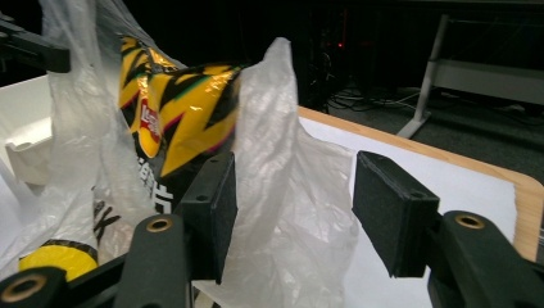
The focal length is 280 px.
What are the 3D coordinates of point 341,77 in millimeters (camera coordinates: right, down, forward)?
(518, -560, 2051)

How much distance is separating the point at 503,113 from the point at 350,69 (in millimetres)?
980

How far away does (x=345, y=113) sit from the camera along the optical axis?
6.048 ft

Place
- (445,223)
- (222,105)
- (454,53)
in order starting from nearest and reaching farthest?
(445,223) → (222,105) → (454,53)

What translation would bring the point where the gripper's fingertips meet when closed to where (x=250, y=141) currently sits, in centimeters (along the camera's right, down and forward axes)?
(-2.2, -1.4, 6.8)

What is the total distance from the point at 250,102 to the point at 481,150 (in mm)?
1673

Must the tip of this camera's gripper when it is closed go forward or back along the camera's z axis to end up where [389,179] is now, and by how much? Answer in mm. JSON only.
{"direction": "back", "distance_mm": 32}

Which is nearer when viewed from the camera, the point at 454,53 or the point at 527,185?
the point at 527,185

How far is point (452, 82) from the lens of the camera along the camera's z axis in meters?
1.482

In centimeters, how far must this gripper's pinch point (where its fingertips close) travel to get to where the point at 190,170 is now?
8.9

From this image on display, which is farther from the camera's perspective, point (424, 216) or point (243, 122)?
point (243, 122)

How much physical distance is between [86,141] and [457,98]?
215.1 cm

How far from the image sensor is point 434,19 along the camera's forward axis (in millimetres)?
1718

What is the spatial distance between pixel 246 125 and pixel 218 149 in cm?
2.4

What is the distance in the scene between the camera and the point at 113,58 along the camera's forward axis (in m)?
0.245

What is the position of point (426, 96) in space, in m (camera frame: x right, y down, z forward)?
(0.871, -0.320, 1.559)

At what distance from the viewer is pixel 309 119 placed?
1.632ft

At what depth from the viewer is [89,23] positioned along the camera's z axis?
23.3 cm

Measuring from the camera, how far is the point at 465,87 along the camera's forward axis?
4.780ft

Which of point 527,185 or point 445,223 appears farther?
point 527,185

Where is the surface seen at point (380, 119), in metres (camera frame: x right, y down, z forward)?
(0.682, -0.211, 1.744)

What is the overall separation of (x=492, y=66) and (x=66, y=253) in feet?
5.874

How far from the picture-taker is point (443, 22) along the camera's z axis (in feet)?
4.345

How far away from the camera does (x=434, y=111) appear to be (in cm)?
178.5

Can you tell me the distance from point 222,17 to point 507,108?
5.967 ft

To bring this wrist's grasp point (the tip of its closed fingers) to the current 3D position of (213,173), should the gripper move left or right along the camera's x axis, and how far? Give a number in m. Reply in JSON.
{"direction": "left", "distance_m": 0.027}

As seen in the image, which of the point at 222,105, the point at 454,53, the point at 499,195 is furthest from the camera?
the point at 454,53
